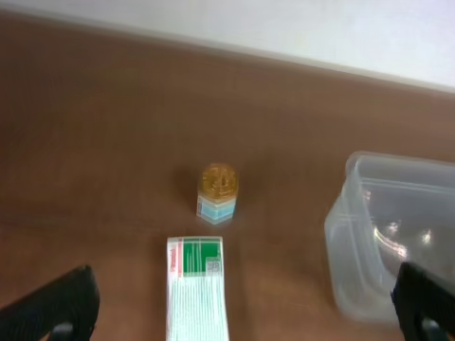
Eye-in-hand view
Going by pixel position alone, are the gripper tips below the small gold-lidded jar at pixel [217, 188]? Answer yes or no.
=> Yes.
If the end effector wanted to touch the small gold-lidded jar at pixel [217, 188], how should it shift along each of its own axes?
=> 1.2 in to the left / 2.9 in down / 7.6 in forward.
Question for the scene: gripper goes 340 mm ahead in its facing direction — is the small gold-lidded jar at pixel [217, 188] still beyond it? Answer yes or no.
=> No.
